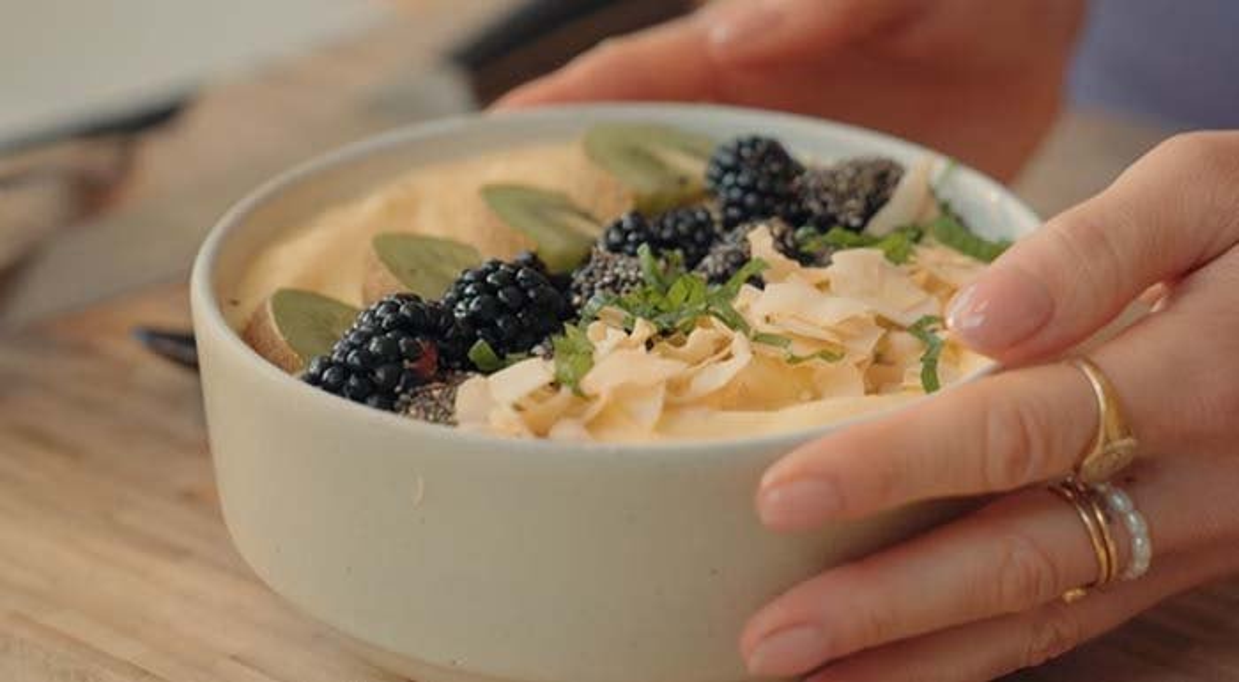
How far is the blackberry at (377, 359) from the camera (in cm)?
37.9
